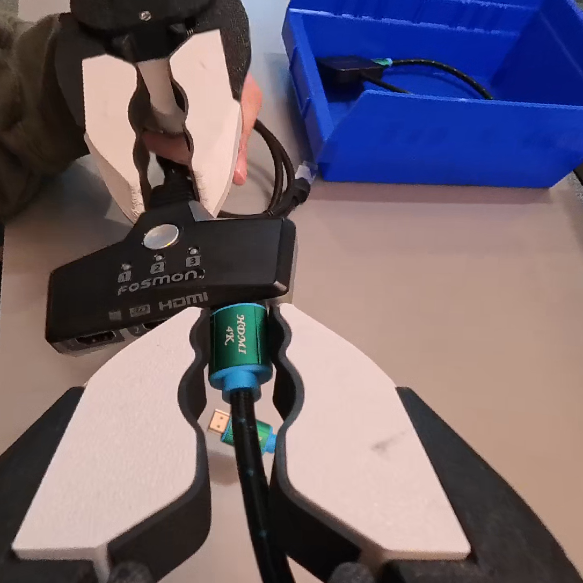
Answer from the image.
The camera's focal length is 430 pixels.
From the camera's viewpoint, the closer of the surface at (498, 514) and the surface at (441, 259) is the surface at (498, 514).
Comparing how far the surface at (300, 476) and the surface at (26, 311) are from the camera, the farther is the surface at (26, 311).
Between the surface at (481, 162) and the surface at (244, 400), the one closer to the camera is the surface at (244, 400).
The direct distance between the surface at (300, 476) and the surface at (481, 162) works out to 454 mm.
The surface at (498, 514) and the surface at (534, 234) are 471 mm apart.
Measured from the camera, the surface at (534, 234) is 482 mm away.
